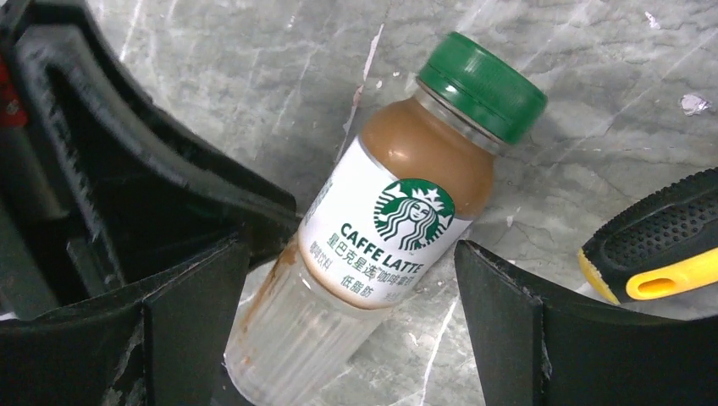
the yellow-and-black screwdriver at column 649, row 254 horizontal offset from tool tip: 8.8 cm to the right
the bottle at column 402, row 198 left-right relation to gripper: right
